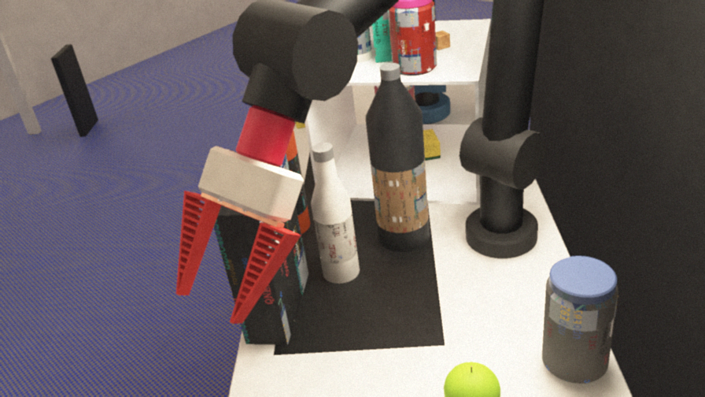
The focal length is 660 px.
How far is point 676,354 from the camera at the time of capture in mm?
1181

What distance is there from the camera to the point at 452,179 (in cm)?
126.6

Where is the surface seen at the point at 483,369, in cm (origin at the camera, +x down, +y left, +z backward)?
(20.5, -15.8, -79.3)

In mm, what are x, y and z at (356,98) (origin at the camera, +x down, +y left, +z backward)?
(-253, -9, -1659)

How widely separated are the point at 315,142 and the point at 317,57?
0.588 metres

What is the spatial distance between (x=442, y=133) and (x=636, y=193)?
0.411 m

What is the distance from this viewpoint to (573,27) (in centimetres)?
163.2

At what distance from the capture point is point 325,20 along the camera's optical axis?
63.4cm

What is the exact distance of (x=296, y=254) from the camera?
100.5 centimetres

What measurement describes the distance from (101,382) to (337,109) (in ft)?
3.972

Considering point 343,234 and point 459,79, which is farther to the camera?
point 459,79

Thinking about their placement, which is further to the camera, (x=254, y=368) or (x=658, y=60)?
(x=658, y=60)

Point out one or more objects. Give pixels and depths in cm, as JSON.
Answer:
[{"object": "jar", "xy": [579, 319], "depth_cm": 77.1}, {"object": "block", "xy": [442, 40], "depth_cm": 119.5}, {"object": "bottle", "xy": [397, 164], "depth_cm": 101.1}]

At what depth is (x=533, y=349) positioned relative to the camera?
0.890 meters

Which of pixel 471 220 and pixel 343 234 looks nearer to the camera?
pixel 343 234

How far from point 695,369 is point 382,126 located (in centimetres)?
67.5

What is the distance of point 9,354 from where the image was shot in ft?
7.006

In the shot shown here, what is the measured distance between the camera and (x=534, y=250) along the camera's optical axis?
106.9 cm
